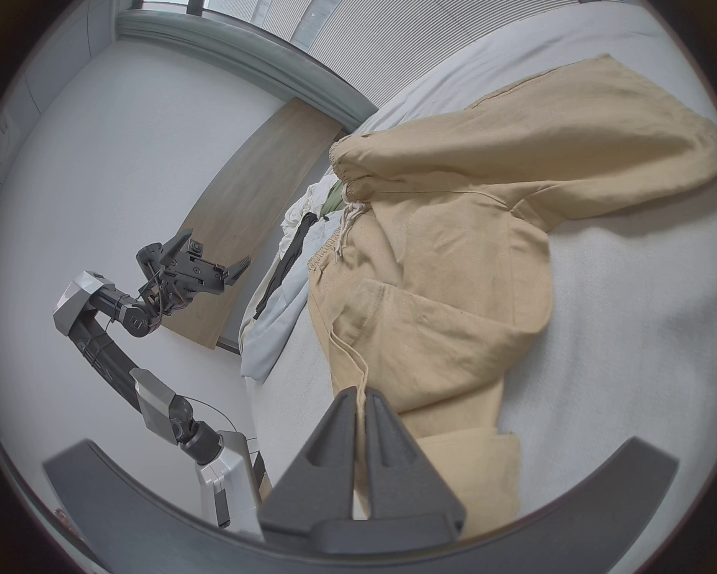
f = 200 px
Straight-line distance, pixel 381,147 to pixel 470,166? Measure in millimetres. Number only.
102
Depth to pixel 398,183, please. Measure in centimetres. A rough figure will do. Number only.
21
